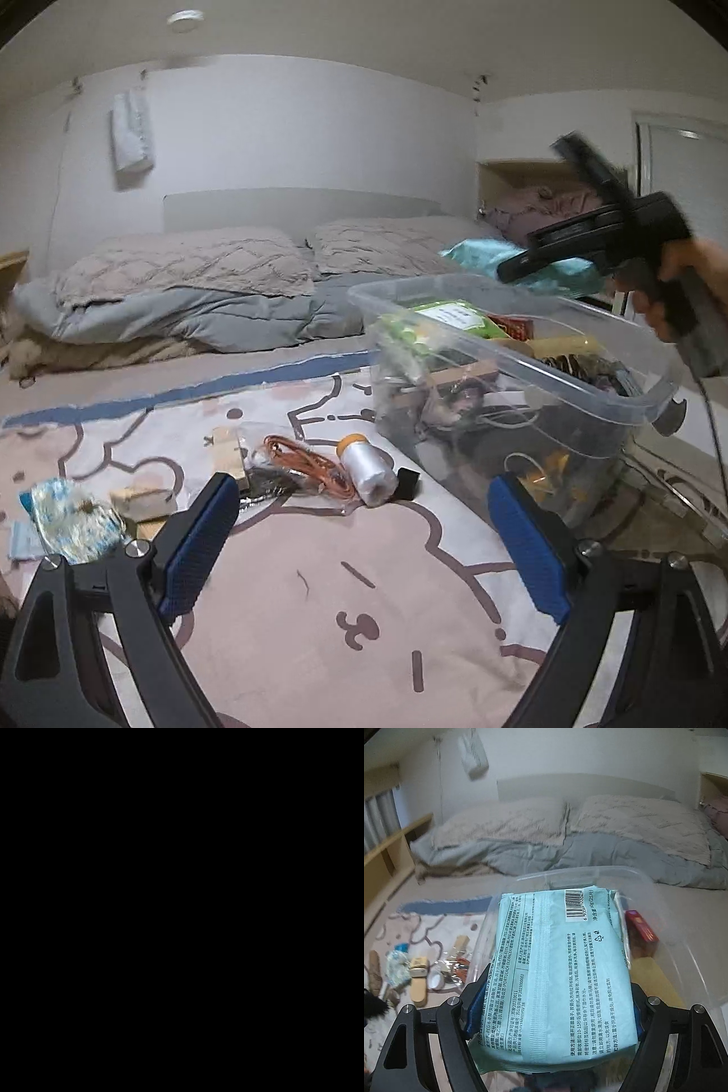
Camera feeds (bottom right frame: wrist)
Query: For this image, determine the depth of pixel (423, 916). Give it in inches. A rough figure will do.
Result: About 21 in
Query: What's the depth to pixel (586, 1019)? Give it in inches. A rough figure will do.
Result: About 3 in
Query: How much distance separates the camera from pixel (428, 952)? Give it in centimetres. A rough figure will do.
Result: About 44 cm
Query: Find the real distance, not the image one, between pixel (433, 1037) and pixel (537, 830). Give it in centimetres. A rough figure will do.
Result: About 76 cm
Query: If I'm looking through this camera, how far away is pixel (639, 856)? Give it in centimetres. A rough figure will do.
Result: About 60 cm
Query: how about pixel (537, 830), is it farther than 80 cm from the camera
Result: No
